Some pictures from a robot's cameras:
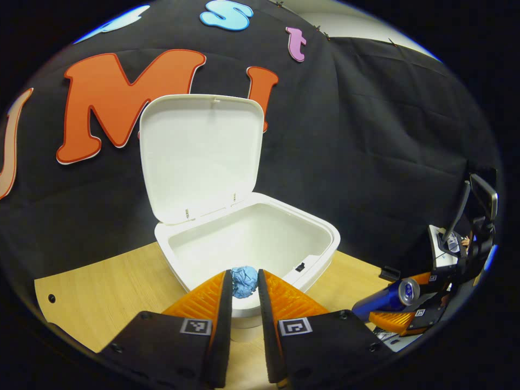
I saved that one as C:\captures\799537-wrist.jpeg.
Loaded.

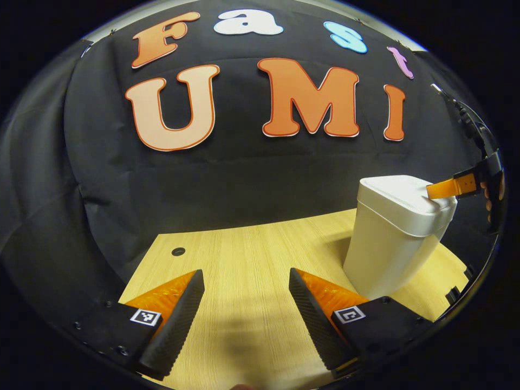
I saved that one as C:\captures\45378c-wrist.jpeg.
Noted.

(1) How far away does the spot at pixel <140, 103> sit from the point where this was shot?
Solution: 40.3 centimeters.
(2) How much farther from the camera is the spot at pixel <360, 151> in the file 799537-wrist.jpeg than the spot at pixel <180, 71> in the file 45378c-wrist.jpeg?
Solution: 19.3 centimeters.
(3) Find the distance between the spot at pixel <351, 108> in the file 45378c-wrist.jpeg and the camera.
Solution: 52.0 centimeters.
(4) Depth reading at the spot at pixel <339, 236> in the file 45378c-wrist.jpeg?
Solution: 63.6 centimeters.
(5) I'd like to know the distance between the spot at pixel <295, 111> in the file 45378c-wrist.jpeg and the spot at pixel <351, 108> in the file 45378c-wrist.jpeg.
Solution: 24.3 centimeters.
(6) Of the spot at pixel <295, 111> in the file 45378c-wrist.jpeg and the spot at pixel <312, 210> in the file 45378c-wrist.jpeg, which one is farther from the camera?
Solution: The spot at pixel <312, 210> in the file 45378c-wrist.jpeg.
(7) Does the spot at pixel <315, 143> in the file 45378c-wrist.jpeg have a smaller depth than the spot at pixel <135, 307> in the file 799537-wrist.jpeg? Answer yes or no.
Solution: No.
